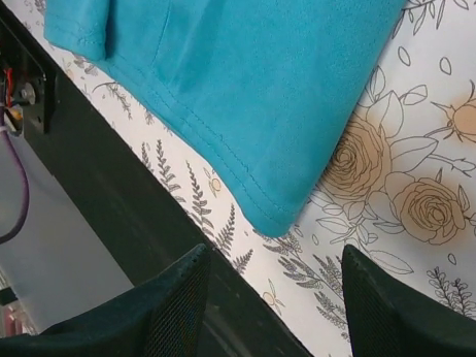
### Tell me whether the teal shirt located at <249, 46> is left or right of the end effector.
left

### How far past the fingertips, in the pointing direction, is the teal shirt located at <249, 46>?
9.3 centimeters

